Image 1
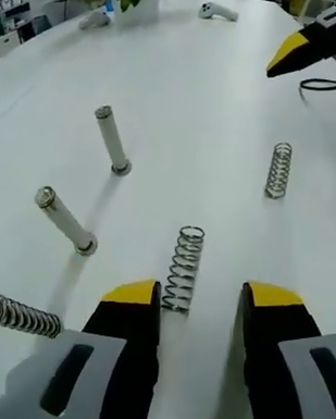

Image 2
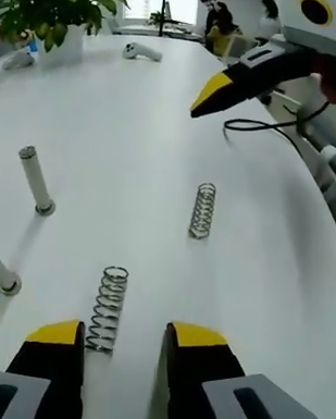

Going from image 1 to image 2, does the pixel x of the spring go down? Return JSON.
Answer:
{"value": "yes"}
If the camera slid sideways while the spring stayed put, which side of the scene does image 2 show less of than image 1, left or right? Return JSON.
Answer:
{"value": "left"}
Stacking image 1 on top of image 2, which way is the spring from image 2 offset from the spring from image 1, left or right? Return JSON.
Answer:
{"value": "left"}
